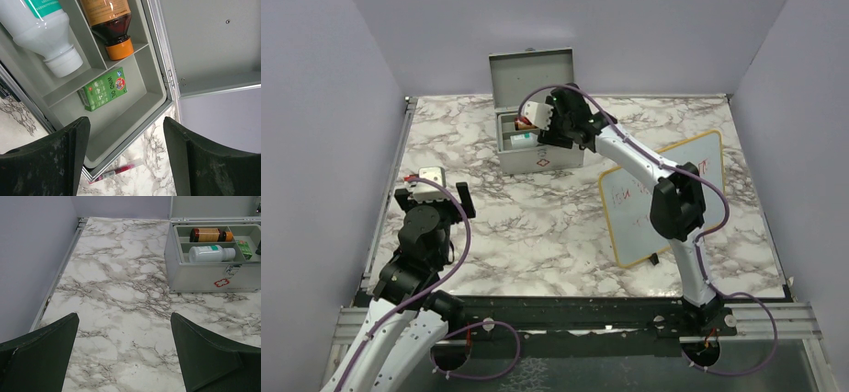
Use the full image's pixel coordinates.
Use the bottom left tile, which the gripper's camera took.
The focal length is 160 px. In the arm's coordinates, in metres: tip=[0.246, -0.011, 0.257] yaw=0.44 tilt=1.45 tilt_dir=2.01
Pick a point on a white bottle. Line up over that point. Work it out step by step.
White bottle: at (210, 254)
Where the gripper would land: (130, 365)
Error right in the picture: about 0.185 m
Error up in the picture: about 0.212 m
Picture right, in the arm's axes = (cos(yaw), sin(yaw)) = (cos(0.44), sin(0.44)) = (0.905, 0.426)
Picture up, in the arm's axes = (-sin(yaw), cos(yaw)) = (-0.426, 0.905)
Move = error right * picture right + error up * picture up = 0.185 * (0.905, 0.426) + 0.212 * (-0.426, 0.905) = (0.077, 0.271) m
Goal = tip + move = (0.246, -0.011) + (0.077, 0.271) = (0.323, 0.260) m
Length of the move = sqrt(0.077^2 + 0.271^2) = 0.282 m
Lined up before the move (within 0.02 m)? 0.282 >= 0.02, so no
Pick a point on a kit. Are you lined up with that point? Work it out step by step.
Kit: at (195, 277)
Where the gripper would land: (130, 365)
Error right in the picture: about 0.159 m
Error up in the picture: about 0.184 m
Picture right, in the arm's axes = (cos(yaw), sin(yaw)) = (cos(0.44), sin(0.44)) = (0.905, 0.426)
Picture up, in the arm's axes = (-sin(yaw), cos(yaw)) = (-0.426, 0.905)
Move = error right * picture right + error up * picture up = 0.159 * (0.905, 0.426) + 0.184 * (-0.426, 0.905) = (0.066, 0.234) m
Goal = tip + move = (0.246, -0.011) + (0.066, 0.234) = (0.312, 0.223) m
Length of the move = sqrt(0.066^2 + 0.234^2) = 0.243 m
Lined up (within 0.02 m)? 0.243 >= 0.02, so no
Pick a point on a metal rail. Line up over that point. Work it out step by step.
Metal rail: at (57, 277)
Where the gripper would land: (130, 365)
Error right in the picture: about -0.236 m
Error up in the picture: about 0.261 m
Picture right, in the arm's axes = (cos(yaw), sin(yaw)) = (cos(0.44), sin(0.44)) = (0.905, 0.426)
Picture up, in the arm's axes = (-sin(yaw), cos(yaw)) = (-0.426, 0.905)
Move = error right * picture right + error up * picture up = -0.236 * (0.905, 0.426) + 0.261 * (-0.426, 0.905) = (-0.325, 0.136) m
Goal = tip + move = (0.246, -0.011) + (-0.325, 0.136) = (-0.079, 0.125) m
Length of the move = sqrt((-0.325)^2 + 0.136^2) = 0.352 m
Lined up before the move (within 0.02 m)? 0.352 >= 0.02, so no
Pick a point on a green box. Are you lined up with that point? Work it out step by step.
Green box: at (244, 249)
Where the gripper would land: (130, 365)
Error right in the picture: about 0.289 m
Error up in the picture: about 0.250 m
Picture right, in the arm's axes = (cos(yaw), sin(yaw)) = (cos(0.44), sin(0.44)) = (0.905, 0.426)
Picture up, in the arm's axes = (-sin(yaw), cos(yaw)) = (-0.426, 0.905)
Move = error right * picture right + error up * picture up = 0.289 * (0.905, 0.426) + 0.250 * (-0.426, 0.905) = (0.155, 0.349) m
Goal = tip + move = (0.246, -0.011) + (0.155, 0.349) = (0.401, 0.338) m
Length of the move = sqrt(0.155^2 + 0.349^2) = 0.382 m
Lined up (within 0.02 m)? 0.382 >= 0.02, so no
